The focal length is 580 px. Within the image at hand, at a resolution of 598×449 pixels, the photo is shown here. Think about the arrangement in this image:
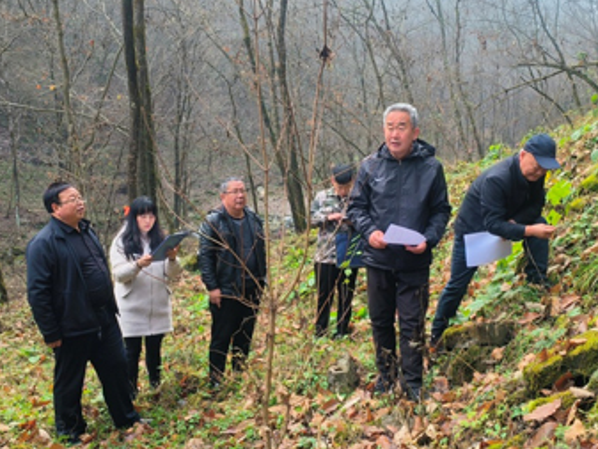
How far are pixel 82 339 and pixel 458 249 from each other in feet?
11.1

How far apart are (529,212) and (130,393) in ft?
13.2

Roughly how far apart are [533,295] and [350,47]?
70.3 feet

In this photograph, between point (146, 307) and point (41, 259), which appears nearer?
point (41, 259)

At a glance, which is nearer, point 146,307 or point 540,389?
point 540,389

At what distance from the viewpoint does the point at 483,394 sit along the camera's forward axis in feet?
13.0

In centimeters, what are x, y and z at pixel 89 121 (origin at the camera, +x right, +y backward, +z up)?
(-686, -1967, 337)

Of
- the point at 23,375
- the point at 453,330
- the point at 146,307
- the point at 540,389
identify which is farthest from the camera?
the point at 23,375

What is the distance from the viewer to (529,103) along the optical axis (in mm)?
26044

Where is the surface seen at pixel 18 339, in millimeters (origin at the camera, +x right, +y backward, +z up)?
(-5134, -10887, -2133)

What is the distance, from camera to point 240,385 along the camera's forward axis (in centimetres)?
591

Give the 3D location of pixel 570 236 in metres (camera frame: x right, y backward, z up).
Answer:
(2.72, -5.70, -0.13)

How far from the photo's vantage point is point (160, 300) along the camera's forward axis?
20.0 feet

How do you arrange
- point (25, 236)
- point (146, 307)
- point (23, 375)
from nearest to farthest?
point (146, 307)
point (23, 375)
point (25, 236)

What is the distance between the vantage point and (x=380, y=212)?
15.1 ft

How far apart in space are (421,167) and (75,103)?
21.3m

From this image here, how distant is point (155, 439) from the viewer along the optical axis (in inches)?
203

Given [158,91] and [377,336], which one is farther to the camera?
[158,91]

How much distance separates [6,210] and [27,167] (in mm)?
4927

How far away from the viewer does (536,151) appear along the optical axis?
4679mm

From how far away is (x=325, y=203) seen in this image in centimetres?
692

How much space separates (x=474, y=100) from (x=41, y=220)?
2155 centimetres

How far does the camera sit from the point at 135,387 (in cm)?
609
